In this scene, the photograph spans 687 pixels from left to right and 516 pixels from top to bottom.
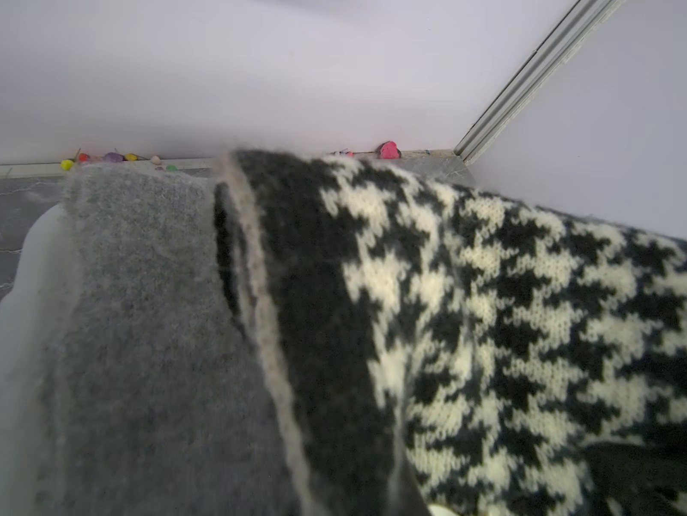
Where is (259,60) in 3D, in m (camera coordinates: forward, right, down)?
(0.301, -0.088, -0.194)

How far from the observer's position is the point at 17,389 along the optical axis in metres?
0.13

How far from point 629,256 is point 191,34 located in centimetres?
34.0

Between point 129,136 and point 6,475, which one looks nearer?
point 6,475

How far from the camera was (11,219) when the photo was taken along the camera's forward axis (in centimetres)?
24.4

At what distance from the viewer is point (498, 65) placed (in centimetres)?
46.5

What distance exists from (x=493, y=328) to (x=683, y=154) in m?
0.52

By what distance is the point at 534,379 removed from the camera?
0.335 feet

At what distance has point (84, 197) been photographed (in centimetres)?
14.4

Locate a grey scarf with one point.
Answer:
(131, 313)

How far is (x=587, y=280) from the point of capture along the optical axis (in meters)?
0.10

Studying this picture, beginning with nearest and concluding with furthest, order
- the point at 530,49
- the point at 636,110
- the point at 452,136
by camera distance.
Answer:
the point at 636,110
the point at 530,49
the point at 452,136

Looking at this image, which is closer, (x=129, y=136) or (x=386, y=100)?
(x=129, y=136)

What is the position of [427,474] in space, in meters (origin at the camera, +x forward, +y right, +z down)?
(0.065, 0.019, 0.046)

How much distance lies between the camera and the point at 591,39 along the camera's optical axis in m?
0.43

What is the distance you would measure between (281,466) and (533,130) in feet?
2.08

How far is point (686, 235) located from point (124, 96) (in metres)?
0.70

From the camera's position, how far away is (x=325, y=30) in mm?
304
